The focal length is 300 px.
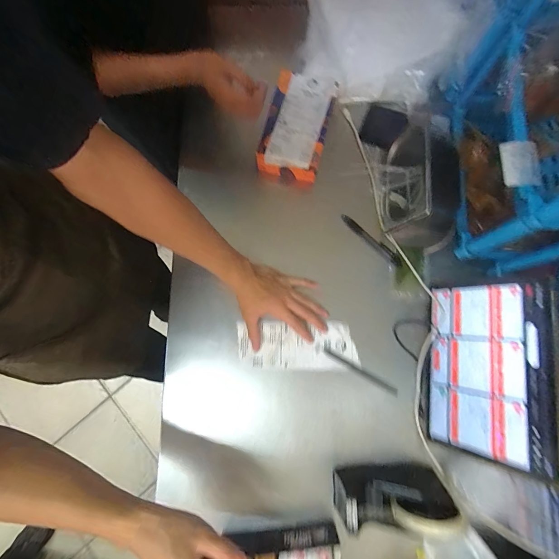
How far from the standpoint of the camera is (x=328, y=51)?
574 mm

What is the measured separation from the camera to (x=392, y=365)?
1.675 feet

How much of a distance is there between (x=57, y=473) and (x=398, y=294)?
1.758 feet

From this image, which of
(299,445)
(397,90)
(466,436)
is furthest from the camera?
(397,90)

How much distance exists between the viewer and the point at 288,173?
54.7 cm

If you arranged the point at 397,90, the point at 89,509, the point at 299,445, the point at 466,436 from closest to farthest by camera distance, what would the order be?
1. the point at 89,509
2. the point at 466,436
3. the point at 299,445
4. the point at 397,90

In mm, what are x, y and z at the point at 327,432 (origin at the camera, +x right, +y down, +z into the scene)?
(81, 258, 496)

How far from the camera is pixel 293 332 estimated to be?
19.91 inches

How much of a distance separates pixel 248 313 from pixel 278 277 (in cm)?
8.0

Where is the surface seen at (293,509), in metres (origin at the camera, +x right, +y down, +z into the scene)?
(0.022, 0.356, 0.456)

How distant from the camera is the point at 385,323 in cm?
53.4

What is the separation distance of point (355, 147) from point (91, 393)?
1415 millimetres

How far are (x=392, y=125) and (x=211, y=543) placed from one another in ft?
2.37

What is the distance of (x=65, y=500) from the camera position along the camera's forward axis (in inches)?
12.61

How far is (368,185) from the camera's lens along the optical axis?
546 millimetres

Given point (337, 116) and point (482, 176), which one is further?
point (337, 116)

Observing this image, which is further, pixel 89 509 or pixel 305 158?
pixel 305 158

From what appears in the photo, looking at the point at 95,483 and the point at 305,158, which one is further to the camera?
the point at 305,158

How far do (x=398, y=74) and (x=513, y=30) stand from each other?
175 millimetres

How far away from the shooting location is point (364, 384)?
50.3 centimetres

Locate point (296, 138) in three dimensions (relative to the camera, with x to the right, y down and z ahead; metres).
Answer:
(0.029, -0.243, 0.507)

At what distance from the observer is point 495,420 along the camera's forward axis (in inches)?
15.64

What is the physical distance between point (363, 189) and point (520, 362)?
357 mm
